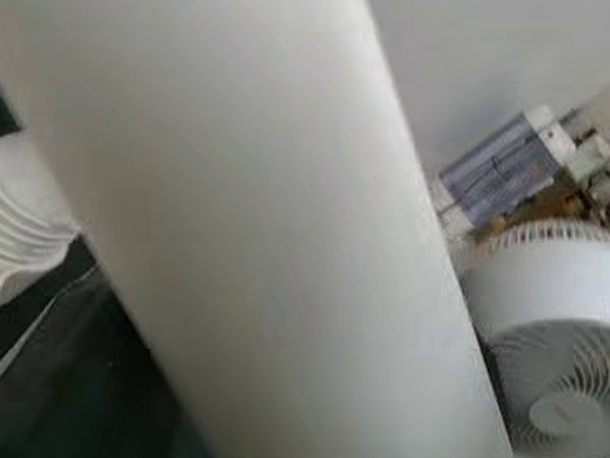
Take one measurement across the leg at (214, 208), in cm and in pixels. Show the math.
Real span ≈ 3.3 cm
Edge pixels: (105, 272), (398, 103)
Span in the image = sqrt((398 - 105)^2 + (272 - 103)^2) = 338 px
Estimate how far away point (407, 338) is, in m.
0.064
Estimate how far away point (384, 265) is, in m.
0.061
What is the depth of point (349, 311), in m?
0.061
